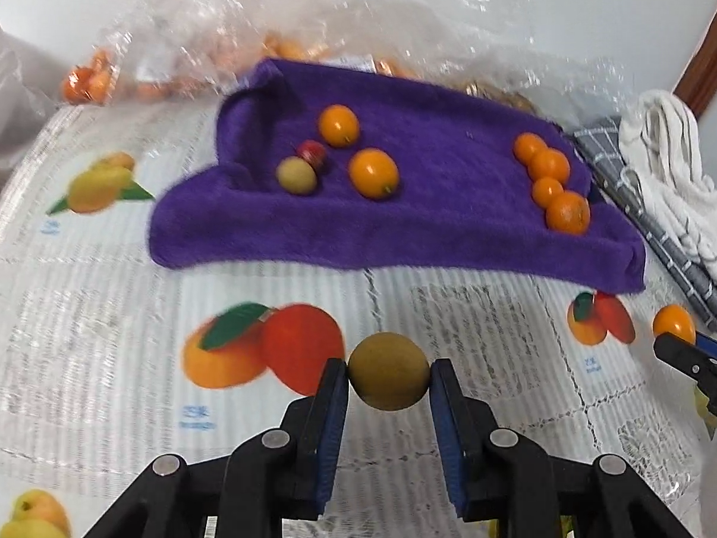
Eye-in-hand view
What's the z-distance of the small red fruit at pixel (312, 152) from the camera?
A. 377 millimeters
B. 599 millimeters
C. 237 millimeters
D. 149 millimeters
C
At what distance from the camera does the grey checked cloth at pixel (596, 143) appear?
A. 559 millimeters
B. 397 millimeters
B
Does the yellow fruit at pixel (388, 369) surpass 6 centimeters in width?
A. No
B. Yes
A
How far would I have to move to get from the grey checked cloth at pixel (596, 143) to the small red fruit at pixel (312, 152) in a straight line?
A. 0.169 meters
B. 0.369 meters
B
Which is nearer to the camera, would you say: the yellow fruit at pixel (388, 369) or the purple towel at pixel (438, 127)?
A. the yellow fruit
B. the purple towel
A
